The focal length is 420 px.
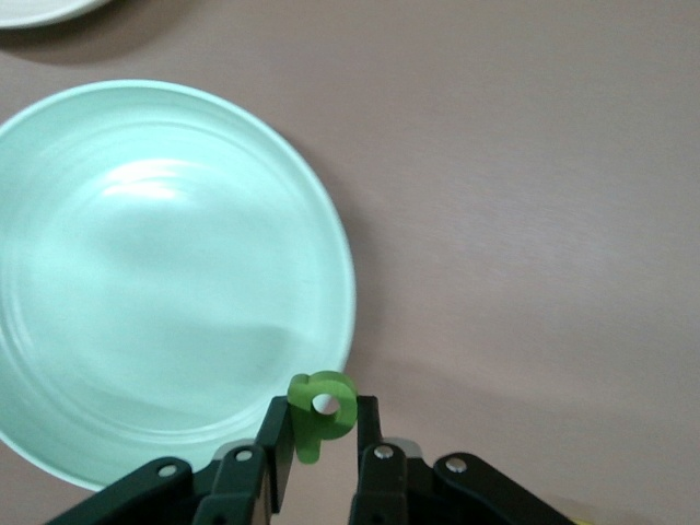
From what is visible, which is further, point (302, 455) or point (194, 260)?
point (194, 260)

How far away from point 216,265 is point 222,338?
39 millimetres

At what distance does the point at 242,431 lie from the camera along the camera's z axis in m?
0.216

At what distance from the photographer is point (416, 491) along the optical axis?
106 millimetres

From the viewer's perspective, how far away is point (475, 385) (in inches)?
9.09

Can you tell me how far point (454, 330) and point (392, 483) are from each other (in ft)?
0.451

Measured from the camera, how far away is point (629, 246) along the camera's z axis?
0.730 ft

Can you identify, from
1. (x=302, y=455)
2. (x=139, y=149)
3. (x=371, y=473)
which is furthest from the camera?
(x=139, y=149)

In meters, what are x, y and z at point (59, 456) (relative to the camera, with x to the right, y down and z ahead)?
(-0.149, 0.098, 0.214)

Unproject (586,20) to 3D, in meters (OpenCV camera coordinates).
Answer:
(0.118, -0.123, 0.212)

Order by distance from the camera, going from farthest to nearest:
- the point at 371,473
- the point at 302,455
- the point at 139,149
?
the point at 139,149, the point at 302,455, the point at 371,473

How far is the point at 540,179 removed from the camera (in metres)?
0.220

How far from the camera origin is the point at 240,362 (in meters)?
0.224

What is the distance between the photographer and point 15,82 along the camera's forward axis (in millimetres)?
217

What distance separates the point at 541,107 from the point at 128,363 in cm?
25.5

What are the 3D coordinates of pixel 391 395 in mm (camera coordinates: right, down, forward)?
(21, 72, 232)

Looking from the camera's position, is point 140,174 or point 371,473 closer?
point 371,473

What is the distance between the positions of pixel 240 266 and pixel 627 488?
248mm

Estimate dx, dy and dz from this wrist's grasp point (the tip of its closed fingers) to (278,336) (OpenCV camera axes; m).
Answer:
(-0.028, -0.022, 0.058)

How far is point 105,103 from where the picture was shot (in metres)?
0.197

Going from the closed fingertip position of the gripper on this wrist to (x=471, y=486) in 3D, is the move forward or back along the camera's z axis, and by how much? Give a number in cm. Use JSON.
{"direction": "back", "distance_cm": 6.4}

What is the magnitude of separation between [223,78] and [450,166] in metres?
0.125

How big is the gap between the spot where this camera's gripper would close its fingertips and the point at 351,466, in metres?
0.090

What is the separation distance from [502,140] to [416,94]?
0.051m

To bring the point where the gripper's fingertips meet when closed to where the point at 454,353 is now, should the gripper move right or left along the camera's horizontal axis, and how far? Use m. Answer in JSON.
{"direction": "right", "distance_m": 0.066}

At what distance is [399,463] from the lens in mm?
112
